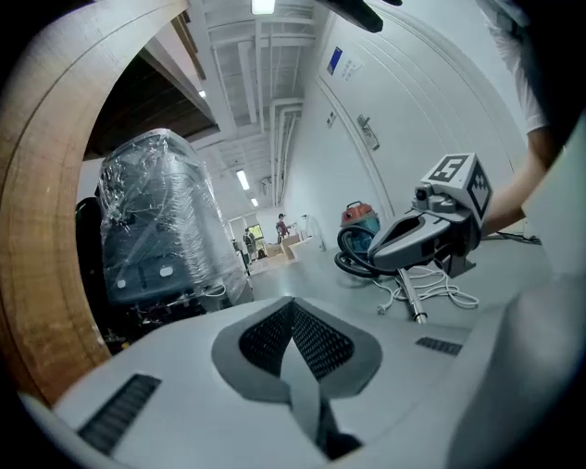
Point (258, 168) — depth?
approx. 3.8 m
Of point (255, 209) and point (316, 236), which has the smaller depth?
point (316, 236)
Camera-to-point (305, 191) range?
approx. 3.1 m
